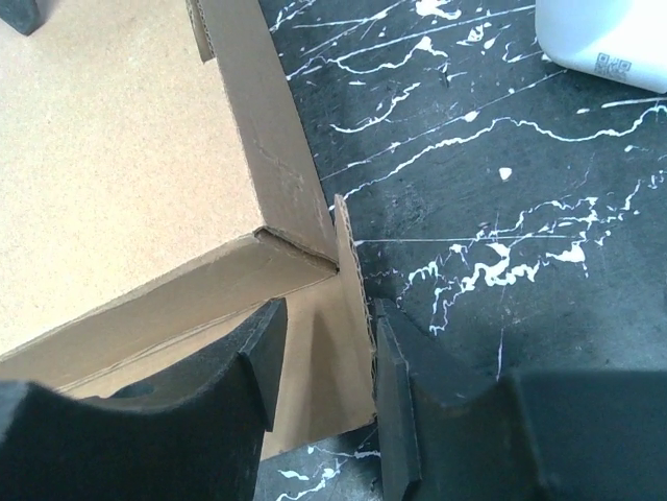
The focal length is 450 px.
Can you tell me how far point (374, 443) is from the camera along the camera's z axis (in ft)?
0.517

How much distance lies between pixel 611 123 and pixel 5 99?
225mm

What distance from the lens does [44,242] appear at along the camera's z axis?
0.153 metres

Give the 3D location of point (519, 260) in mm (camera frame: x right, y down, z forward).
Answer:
(64, 3, 153)

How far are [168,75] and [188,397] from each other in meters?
0.117

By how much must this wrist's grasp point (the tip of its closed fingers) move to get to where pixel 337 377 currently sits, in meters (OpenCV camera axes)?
(0.004, 0.027, 0.014)

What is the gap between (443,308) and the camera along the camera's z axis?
15.9cm

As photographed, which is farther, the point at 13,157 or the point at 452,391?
the point at 13,157

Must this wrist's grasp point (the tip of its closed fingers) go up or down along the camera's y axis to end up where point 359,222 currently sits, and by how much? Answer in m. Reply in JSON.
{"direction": "up", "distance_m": 0.030}

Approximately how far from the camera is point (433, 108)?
6.99 inches

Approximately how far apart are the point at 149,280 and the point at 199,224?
2.2 centimetres

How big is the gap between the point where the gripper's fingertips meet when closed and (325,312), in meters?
0.021

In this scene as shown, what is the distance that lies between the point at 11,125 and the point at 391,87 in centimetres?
14.7

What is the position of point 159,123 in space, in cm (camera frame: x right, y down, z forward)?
(-5.5, -4.0, 14.5)

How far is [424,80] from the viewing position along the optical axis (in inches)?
7.16

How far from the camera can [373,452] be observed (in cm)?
15.7

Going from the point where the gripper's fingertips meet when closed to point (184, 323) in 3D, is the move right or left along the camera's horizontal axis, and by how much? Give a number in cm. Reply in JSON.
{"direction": "left", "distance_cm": 5.3}

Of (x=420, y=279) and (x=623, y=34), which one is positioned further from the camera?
(x=420, y=279)

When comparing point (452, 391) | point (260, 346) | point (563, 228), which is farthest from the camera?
point (563, 228)

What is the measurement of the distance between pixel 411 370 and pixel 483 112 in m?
0.121

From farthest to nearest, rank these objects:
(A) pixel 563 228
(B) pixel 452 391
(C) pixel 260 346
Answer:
(A) pixel 563 228
(C) pixel 260 346
(B) pixel 452 391

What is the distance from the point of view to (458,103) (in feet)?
0.571

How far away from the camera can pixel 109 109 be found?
0.155 meters

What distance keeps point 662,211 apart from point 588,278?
3.1cm

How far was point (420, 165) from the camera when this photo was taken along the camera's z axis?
0.174 meters

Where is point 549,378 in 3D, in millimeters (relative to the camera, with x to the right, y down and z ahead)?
(16, 10, 33)

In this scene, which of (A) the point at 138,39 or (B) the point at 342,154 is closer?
(A) the point at 138,39
